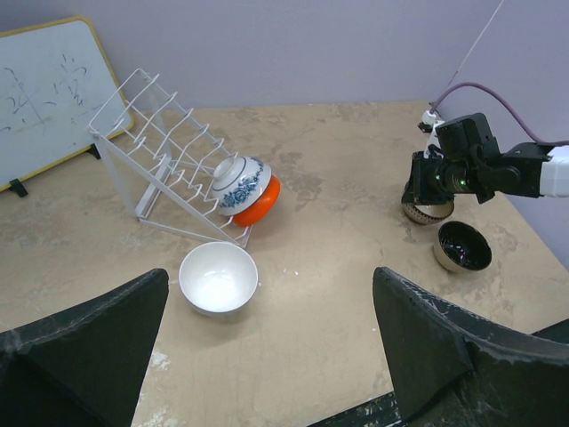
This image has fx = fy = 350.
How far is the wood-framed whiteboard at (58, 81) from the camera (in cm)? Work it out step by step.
Physical span ~ 24.1 cm
Edges: (58, 20), (58, 162)
Span in the image = 162 - 20 = 142 px
Depth = focal length * physical span / span in the image = 350 * 24.1 / 142 = 59.4 cm
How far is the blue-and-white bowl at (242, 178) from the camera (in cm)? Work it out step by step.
Physical span ~ 9.5 cm
Edges: (219, 200), (259, 160)
Span in the image = sqrt((259 - 219)**2 + (200 - 160)**2) = 57 px
Depth = focal length * physical span / span in the image = 350 * 9.5 / 57 = 58.3 cm
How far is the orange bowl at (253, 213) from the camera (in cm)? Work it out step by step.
Physical span ~ 10.1 cm
Edges: (239, 225), (279, 183)
Span in the image = sqrt((279 - 239)**2 + (225 - 183)**2) = 58 px
Depth = focal length * physical span / span in the image = 350 * 10.1 / 58 = 60.9 cm
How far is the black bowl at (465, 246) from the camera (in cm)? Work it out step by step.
Physical span ~ 10.5 cm
Edges: (454, 221), (474, 270)
Span in the image = sqrt((474 - 454)**2 + (270 - 221)**2) = 53 px
Depth = focal length * physical span / span in the image = 350 * 10.5 / 53 = 69.3 cm
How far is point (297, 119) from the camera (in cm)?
88.8
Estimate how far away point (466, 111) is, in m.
1.019
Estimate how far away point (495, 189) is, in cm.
49.5
